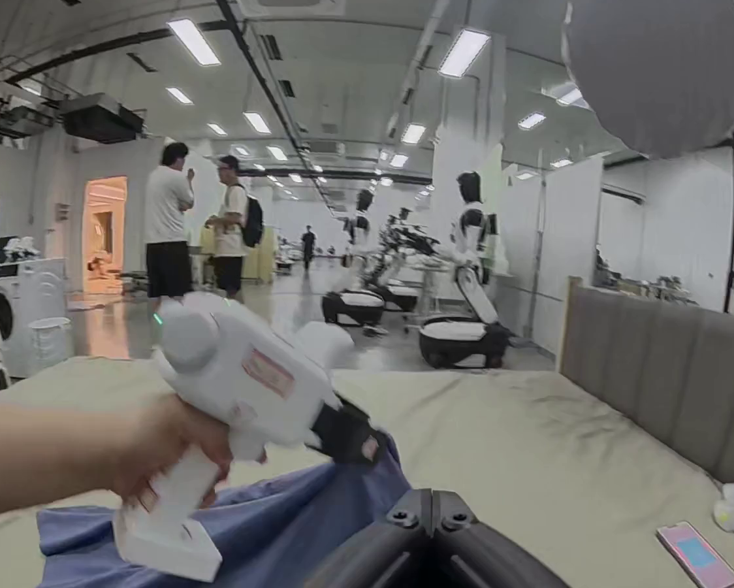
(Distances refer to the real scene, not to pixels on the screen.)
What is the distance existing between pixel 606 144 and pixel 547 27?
4221mm

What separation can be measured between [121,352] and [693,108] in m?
4.188

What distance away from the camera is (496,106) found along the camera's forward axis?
20.021ft

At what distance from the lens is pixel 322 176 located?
8301 mm

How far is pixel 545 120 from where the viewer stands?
7.730 meters

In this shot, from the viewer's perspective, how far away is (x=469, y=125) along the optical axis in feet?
20.303

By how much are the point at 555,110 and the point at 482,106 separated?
105.79 inches

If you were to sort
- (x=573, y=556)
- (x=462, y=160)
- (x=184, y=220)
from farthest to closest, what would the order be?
(x=462, y=160), (x=184, y=220), (x=573, y=556)

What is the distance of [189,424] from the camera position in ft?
0.727

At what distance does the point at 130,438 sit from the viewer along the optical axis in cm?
19.5

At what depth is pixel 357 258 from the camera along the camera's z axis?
4.352 meters

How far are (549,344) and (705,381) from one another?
2.814 m

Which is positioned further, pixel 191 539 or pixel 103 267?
pixel 103 267

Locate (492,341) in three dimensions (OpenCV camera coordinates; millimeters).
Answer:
(959, 357, 2729)

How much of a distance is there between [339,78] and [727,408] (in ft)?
29.054

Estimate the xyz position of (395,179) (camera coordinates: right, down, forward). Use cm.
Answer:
(59.4, -264.1, 833.4)

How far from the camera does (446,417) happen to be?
89.8 cm

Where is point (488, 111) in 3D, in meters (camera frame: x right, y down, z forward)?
(2.079, -3.394, 6.067)

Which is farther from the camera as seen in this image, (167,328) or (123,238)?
(123,238)

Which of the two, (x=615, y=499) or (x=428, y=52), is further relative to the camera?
(x=428, y=52)

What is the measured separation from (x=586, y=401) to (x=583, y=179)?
2.399 meters

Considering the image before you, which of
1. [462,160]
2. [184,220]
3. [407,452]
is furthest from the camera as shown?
[462,160]

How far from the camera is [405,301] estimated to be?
5.375 m
